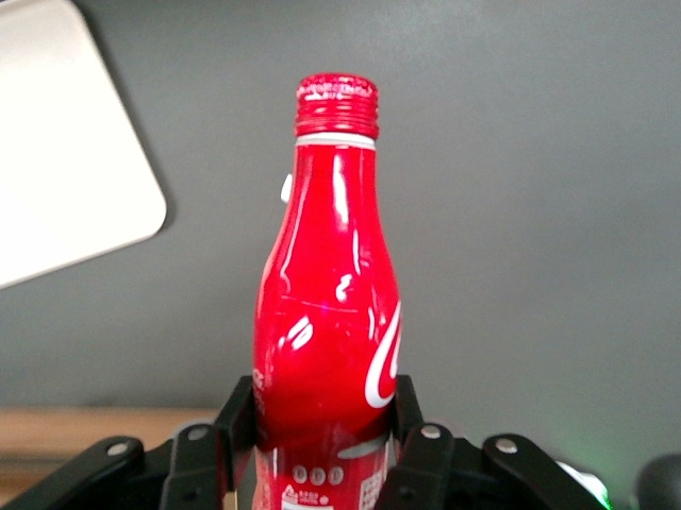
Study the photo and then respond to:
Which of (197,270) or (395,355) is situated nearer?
(395,355)

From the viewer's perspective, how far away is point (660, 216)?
51.6 cm

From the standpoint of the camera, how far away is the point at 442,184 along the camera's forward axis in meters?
0.491

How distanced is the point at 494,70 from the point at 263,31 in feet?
0.853

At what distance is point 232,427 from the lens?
0.377 feet

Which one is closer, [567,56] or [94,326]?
[567,56]

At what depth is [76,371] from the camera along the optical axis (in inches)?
20.76

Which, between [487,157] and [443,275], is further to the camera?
[443,275]

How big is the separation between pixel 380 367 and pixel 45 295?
0.537 meters

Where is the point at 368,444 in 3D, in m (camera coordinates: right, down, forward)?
(0.007, 0.058, 0.126)

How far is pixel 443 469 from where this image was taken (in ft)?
0.274

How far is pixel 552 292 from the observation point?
0.535 metres

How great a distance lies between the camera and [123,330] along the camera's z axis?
517 mm

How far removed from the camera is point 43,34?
0.428 m

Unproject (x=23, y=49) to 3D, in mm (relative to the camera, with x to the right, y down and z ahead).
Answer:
(-341, -219, 431)

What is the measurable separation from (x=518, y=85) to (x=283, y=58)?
268 mm

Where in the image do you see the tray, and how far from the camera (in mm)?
(65, 149), 458 mm

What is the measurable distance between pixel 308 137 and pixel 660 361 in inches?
26.06
